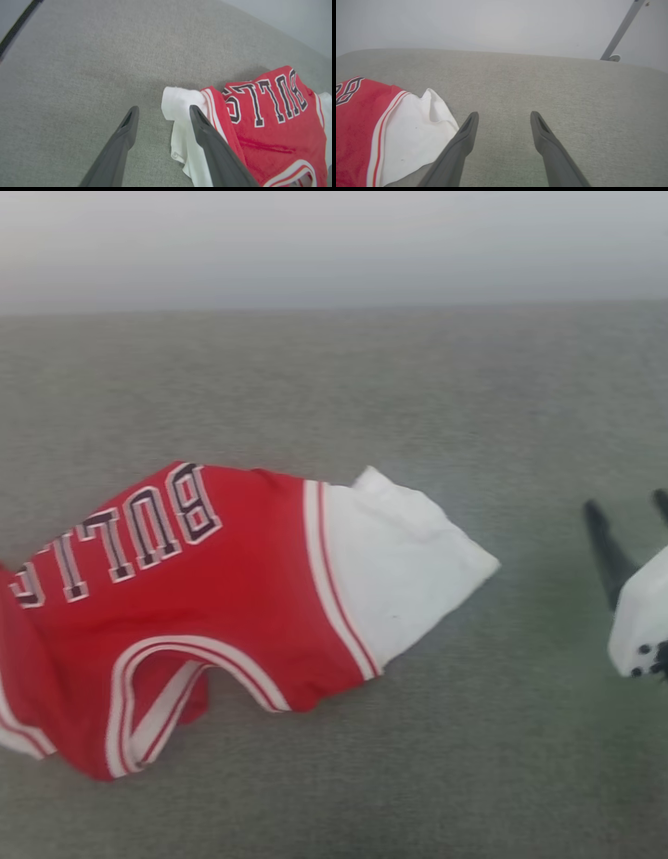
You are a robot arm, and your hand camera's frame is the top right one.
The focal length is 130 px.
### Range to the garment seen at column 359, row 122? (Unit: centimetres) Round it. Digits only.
20

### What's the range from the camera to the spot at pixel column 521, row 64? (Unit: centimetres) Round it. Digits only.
31

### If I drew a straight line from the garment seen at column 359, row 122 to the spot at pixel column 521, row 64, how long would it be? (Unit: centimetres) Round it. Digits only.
32

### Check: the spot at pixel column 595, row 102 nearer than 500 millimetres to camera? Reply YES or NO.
YES

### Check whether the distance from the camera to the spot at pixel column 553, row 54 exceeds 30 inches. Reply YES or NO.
NO

